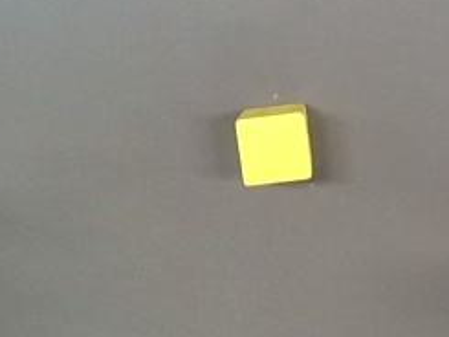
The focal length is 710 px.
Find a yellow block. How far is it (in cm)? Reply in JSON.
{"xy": [272, 132], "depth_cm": 50.5}
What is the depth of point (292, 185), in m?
0.56
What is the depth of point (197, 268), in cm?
58.0
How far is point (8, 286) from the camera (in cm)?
58.8
